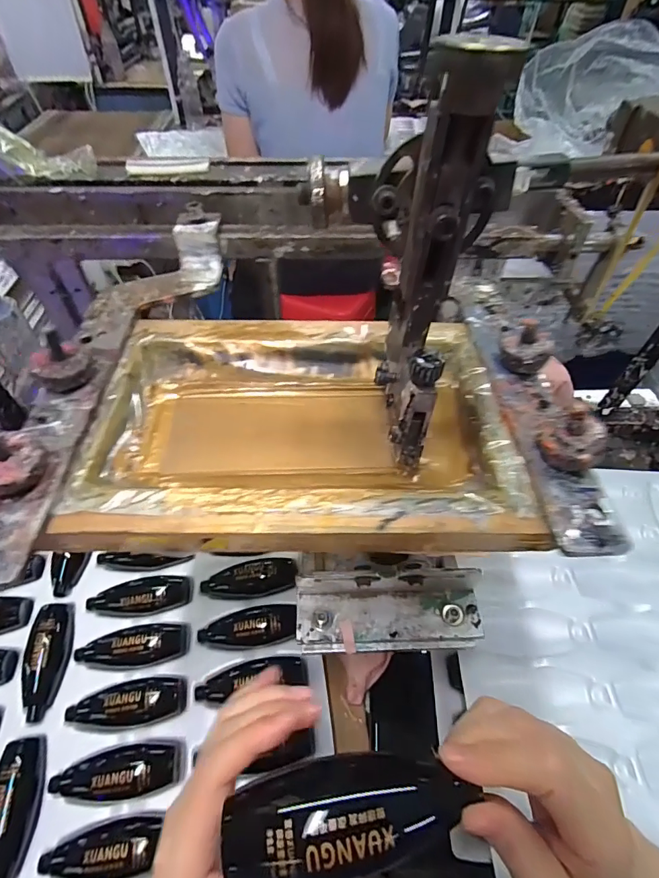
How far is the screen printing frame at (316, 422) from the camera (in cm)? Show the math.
Opposite edges: (40, 536), (552, 540)
True span ≈ 30.5 cm
Span in the image = √((552 - 40)² + (540 - 536)²) = 512 px
Focal length ≈ 430 px
Distance = focal length · true span / span in the image = 430 · 30.5 / 512 = 25.6 cm
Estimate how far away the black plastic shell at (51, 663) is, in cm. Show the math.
Opposite edges: (64, 603), (27, 723)
True span ≈ 12.2 cm
Span in the image = √((64 - 27)² + (723 - 603)²) = 126 px
Distance = focal length · true span / span in the image = 430 · 12.2 / 126 = 41.6 cm
